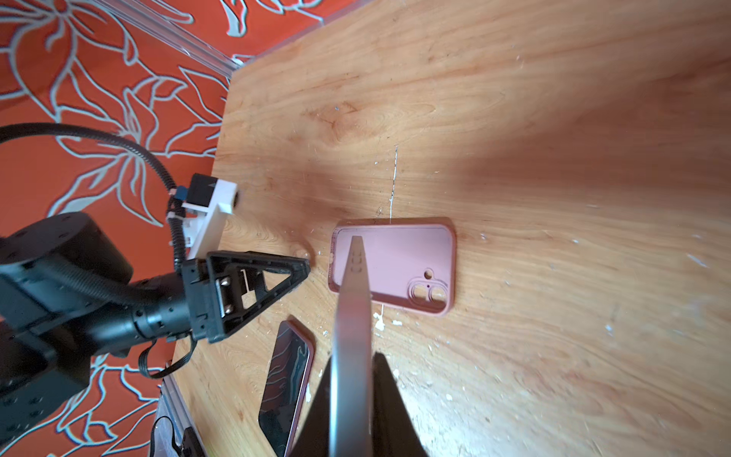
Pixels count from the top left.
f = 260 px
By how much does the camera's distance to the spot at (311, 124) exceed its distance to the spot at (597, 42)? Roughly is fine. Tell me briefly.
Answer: About 210 millimetres.
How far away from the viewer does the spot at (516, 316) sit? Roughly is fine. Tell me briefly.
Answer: Approximately 188 millimetres.
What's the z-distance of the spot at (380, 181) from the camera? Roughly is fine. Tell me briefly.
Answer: Approximately 289 millimetres.
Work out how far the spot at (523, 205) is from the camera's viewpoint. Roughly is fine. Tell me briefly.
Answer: About 195 millimetres from the camera.
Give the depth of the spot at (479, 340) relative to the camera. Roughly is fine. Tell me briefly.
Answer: Roughly 201 millimetres.
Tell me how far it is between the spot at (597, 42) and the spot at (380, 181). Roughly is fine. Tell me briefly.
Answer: Just about 195 millimetres.
